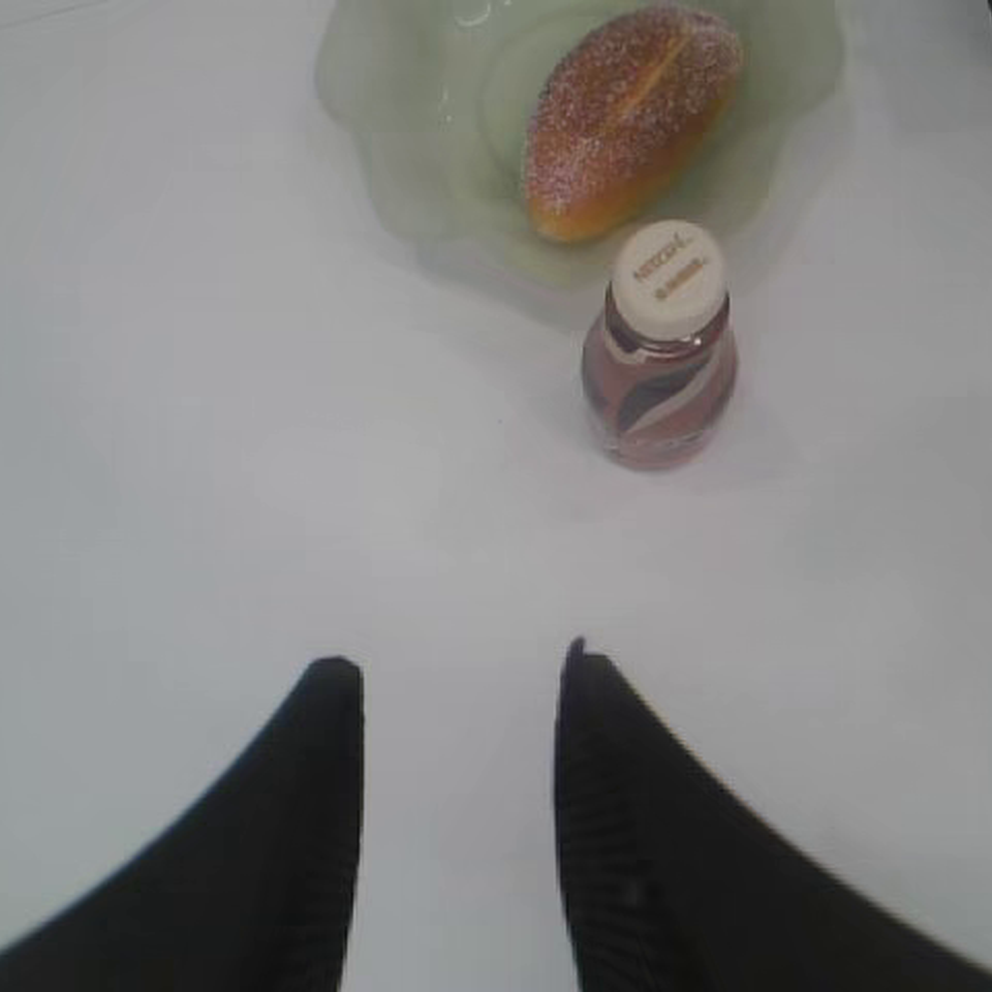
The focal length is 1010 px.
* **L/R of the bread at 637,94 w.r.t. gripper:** right
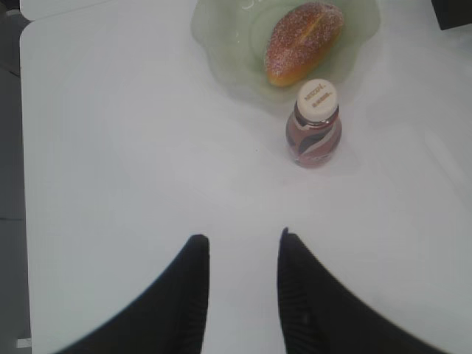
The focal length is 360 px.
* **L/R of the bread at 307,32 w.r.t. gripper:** right
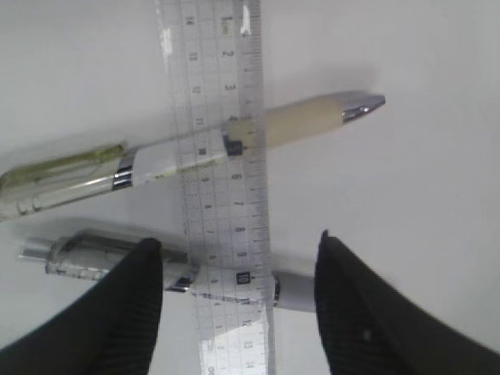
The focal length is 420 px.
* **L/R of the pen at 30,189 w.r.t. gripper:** left
